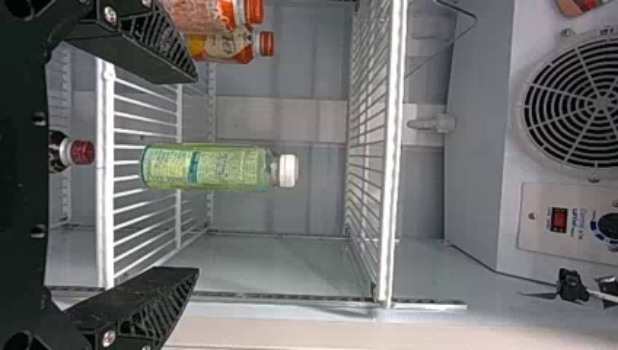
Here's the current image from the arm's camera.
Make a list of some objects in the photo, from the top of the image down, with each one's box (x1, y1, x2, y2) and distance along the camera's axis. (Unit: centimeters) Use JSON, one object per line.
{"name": "orange bottle", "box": [187, 25, 274, 64], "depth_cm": 48.0}
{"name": "black fan grille", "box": [522, 35, 618, 171], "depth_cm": 40.1}
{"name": "white wire shelf", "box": [45, 44, 71, 229], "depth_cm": 61.9}
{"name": "white wire shelf", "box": [96, 58, 214, 289], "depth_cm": 63.1}
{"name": "dark bottle with red cap", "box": [48, 130, 95, 174], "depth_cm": 46.7}
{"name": "green bottle", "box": [140, 143, 299, 192], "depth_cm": 36.6}

